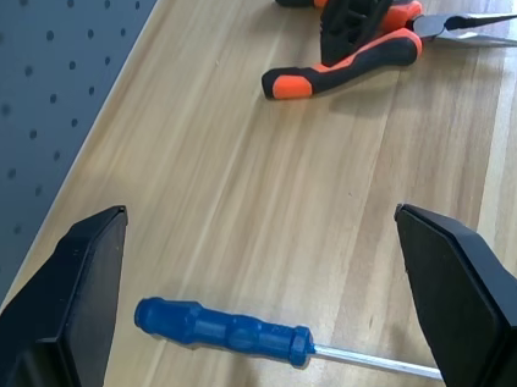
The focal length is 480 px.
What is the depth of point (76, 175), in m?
0.302
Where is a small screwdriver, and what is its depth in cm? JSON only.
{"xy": [225, 329], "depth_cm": 23.6}
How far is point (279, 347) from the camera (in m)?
0.232
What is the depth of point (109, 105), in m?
0.324
